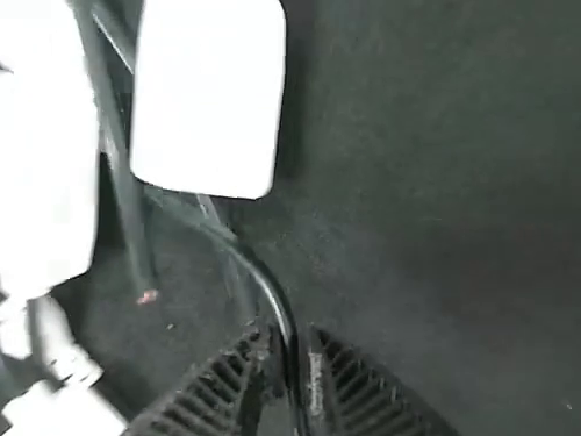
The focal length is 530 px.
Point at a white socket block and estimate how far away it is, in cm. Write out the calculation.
Pixel: (208, 93)
Edge pixels: (134, 89), (281, 101)
Size in the image = sqrt((281 - 134)**2 + (101 - 89)**2) = 147 px
Real size ~ 3.8 cm
Depth = focal length * real size / size in the image = 530 * 3.8 / 147 = 13.7 cm
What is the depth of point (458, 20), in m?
0.133
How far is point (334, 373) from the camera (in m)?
0.114
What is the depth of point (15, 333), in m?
0.164
